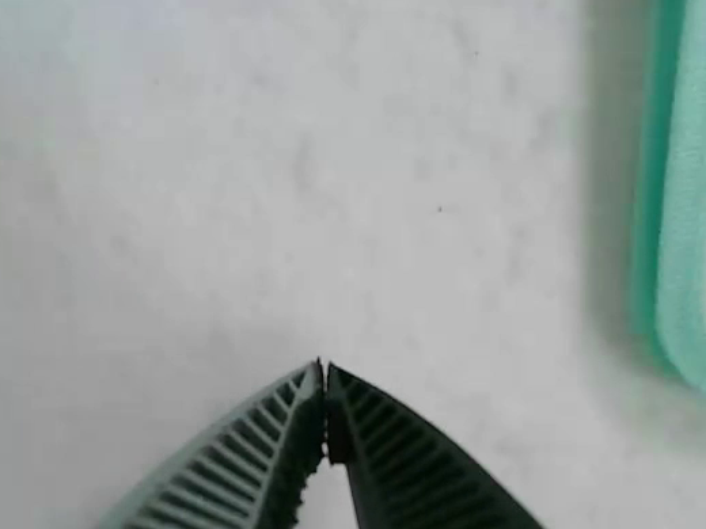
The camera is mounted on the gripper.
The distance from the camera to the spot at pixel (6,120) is 176 millimeters.
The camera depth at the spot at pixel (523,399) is 153 millimeters.
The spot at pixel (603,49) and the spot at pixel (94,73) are 144 millimeters apart.
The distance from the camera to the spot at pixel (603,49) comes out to 171 millimeters.
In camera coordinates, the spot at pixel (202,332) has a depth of 160 millimeters.
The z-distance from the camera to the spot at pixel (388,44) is 175 millimeters.
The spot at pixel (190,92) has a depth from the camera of 174 millimeters.
